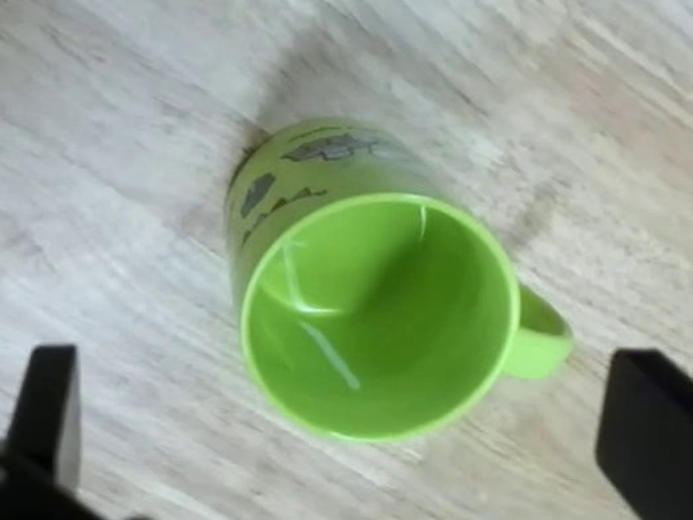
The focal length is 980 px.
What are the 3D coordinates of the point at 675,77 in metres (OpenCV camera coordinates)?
(0.120, -0.068, 0.397)

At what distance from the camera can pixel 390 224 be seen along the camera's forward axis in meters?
0.388

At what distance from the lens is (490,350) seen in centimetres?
32.2

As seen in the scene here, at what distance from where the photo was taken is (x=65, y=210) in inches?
14.63

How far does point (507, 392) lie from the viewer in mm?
438

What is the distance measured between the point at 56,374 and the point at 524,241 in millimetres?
295

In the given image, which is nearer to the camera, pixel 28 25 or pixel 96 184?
pixel 28 25

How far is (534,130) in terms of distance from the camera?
394mm

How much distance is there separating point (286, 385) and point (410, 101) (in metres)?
0.125

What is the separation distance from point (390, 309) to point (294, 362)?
57mm

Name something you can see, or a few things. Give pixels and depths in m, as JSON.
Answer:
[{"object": "mug", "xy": [371, 321], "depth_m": 0.390}]

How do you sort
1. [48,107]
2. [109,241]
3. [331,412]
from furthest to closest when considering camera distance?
1. [109,241]
2. [48,107]
3. [331,412]

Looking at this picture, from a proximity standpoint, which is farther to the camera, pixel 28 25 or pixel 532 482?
pixel 532 482

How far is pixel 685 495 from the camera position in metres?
0.146

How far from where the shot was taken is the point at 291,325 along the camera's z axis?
378mm

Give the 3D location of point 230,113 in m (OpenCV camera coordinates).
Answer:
(-0.044, -0.056, 0.370)

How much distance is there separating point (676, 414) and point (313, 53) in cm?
24.8

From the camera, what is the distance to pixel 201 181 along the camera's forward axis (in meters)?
0.378
